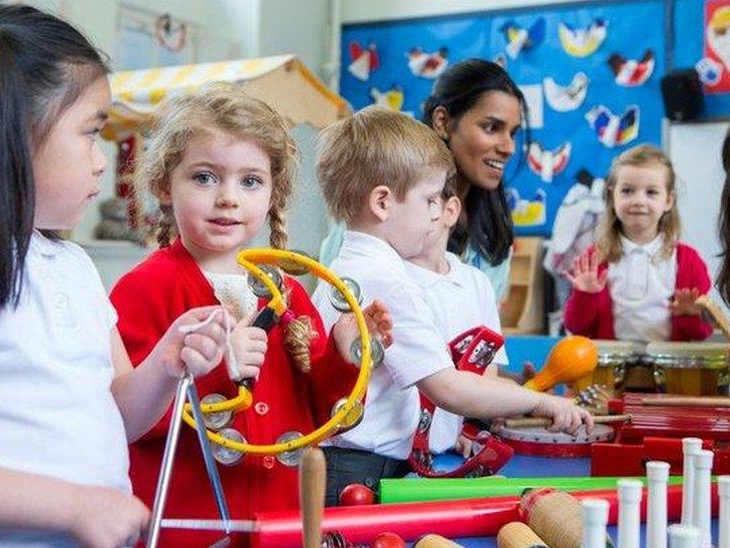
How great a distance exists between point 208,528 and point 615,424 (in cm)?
101

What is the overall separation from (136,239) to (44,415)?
12.7ft

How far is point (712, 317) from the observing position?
244 cm

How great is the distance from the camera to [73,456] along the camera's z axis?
108 centimetres

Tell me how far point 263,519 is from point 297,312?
429 millimetres

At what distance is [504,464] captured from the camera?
5.31 ft

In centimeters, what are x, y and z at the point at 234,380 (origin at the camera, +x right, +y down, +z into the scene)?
(-16, 13, 124)

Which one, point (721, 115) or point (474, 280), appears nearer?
point (474, 280)

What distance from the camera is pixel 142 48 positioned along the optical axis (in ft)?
17.3

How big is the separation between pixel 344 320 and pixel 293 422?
0.16m

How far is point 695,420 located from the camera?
5.58 feet

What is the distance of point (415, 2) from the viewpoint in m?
5.78

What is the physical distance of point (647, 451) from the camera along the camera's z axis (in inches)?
60.5

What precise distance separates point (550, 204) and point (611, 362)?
3058 millimetres

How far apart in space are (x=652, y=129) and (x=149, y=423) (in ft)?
13.9

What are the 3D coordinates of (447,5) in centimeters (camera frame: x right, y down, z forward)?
(47, -152, 567)

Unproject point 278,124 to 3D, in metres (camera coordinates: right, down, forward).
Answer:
(-0.13, -0.23, 1.53)

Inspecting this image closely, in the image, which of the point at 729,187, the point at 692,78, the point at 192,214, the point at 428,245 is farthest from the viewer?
the point at 692,78

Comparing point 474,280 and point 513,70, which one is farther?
point 513,70

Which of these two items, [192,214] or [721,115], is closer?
[192,214]

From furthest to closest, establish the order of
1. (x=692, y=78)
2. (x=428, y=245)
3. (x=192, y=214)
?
(x=692, y=78) > (x=428, y=245) > (x=192, y=214)

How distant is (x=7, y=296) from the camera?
1033mm

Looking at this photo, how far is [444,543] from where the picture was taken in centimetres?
103
